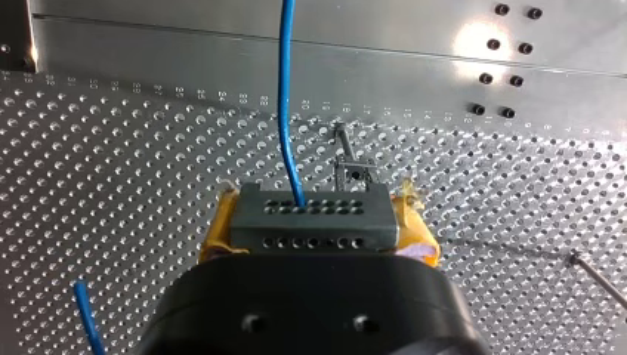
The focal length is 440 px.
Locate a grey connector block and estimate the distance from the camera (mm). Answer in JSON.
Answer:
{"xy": [308, 235], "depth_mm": 113}

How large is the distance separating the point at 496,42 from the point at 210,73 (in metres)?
0.27

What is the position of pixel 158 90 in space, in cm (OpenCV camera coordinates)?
(-14.5, -8.7, 42.1)

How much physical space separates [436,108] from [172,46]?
0.26 m

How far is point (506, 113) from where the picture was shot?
0.43 meters

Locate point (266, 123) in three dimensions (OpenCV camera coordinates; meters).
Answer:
(-0.044, -0.059, 0.434)

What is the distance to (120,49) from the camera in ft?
1.33

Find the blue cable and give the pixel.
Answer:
[286, 89]

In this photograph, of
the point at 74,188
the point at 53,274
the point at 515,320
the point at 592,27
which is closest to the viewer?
the point at 592,27

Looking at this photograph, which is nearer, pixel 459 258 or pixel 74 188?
pixel 74 188

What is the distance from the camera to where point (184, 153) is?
1.457ft

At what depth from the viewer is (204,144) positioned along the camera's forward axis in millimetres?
441

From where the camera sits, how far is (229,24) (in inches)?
15.72

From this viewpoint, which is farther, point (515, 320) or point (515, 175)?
point (515, 320)

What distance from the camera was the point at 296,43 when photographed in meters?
0.41

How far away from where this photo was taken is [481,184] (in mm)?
462

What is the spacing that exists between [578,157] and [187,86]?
1.303 ft

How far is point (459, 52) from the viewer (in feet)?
1.35

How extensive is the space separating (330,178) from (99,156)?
233 millimetres
